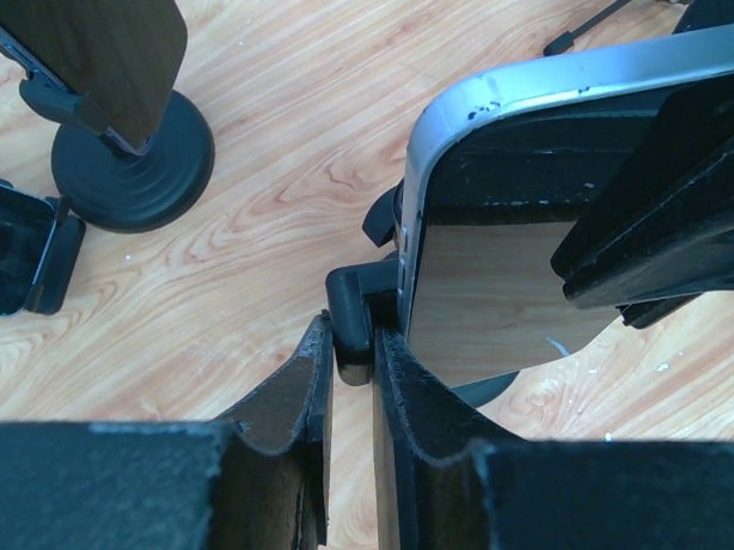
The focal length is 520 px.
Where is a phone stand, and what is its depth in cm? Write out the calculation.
Pixel: (132, 191)
Opposite edges: (51, 150), (212, 170)
Size in the image = √((212 - 51)² + (170 - 150)²) = 162 px
Real size ≈ 11.1 cm
Depth = focal length · real size / size in the image = 520 · 11.1 / 162 = 35.6 cm
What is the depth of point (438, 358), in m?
0.162
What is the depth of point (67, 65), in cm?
17.3
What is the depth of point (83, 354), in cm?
34.2
